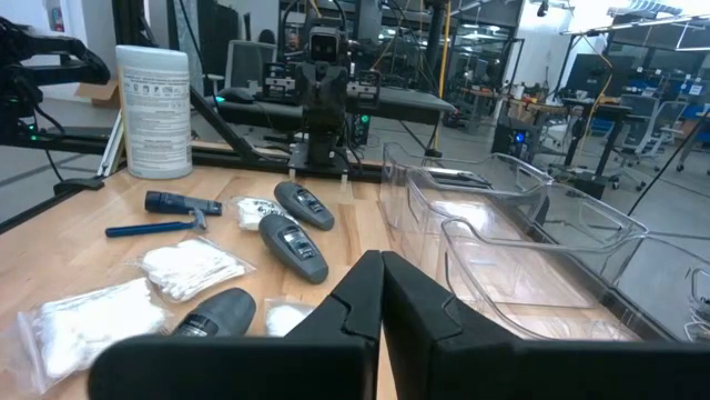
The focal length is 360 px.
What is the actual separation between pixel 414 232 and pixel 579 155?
5.382 meters

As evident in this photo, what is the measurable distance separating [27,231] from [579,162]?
223.96 inches

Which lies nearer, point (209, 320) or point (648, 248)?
point (209, 320)

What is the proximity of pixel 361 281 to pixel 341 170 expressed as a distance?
0.665 metres

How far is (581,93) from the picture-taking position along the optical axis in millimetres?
4351

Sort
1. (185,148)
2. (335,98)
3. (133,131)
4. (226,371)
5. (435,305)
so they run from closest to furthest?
(226,371) < (435,305) < (335,98) < (133,131) < (185,148)

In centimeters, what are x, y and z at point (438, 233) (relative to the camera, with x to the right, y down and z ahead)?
(8.8, 3.2, 36.5)

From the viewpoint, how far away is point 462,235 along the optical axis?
0.352 metres

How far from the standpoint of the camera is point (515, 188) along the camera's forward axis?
0.743 m

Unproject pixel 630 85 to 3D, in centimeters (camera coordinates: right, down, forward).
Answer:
(359.2, -151.2, 458.3)

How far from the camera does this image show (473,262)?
494 millimetres

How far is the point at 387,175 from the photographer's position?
0.632m

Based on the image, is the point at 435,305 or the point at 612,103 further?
the point at 612,103

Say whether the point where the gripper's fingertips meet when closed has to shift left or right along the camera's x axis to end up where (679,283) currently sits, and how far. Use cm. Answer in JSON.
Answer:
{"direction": "right", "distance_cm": 35.6}

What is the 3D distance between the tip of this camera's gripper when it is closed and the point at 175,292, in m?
0.295

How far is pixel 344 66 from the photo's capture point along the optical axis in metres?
0.584

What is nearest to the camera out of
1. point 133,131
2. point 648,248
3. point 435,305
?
point 435,305

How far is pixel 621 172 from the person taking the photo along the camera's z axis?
469.4 cm

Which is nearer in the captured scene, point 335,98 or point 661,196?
point 335,98

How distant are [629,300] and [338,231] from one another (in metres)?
0.369

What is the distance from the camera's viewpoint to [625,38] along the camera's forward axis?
4.621 meters

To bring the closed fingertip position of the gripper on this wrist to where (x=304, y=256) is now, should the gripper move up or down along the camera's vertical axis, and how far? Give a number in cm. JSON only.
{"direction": "down", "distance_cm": 4.2}

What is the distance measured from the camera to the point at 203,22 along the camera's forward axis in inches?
175.29

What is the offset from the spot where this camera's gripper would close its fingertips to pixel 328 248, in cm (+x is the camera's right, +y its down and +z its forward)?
(-4.1, 4.3, 37.3)

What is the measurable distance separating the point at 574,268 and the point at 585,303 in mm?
70

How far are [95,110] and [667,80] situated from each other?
7.553m

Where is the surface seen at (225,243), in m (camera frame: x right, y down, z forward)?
(-0.160, 0.052, 0.455)
